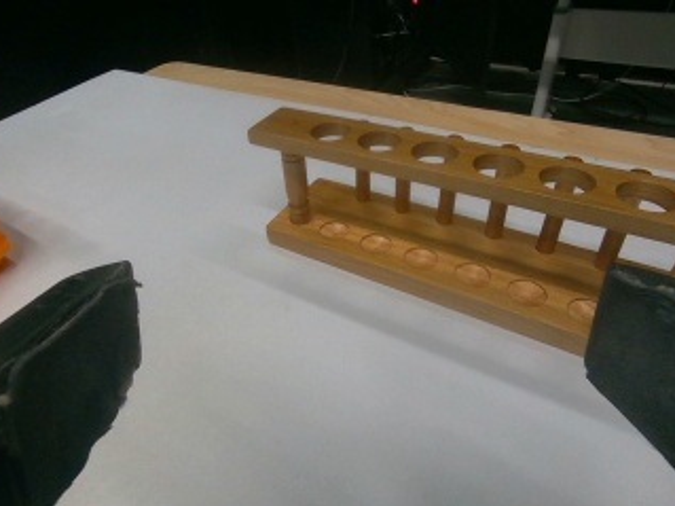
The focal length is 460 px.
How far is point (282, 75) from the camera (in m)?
1.628
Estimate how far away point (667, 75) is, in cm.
170.9
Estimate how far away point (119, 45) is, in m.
1.284
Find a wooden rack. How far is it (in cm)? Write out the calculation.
Location: (511, 276)
Endpoints: (484, 318), (516, 147)
Span in pixels = √((516 − 484)² + (318 − 147)²) = 174 px
Actual span ≈ 9.0 cm
Depth = focal length × actual span ÷ span in pixels = 460 × 9.0 ÷ 174 = 23.8 cm
